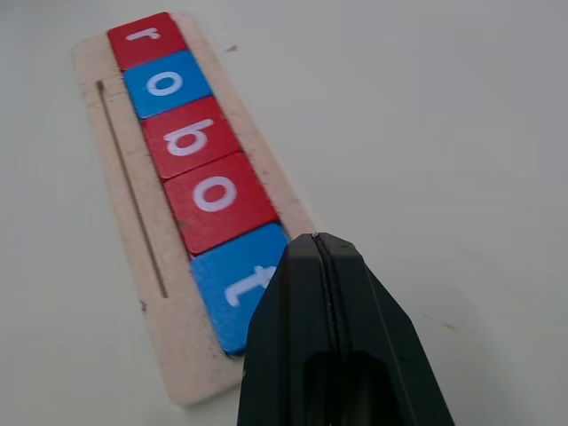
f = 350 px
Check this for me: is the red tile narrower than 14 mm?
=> nope
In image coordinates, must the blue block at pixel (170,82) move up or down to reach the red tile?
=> down
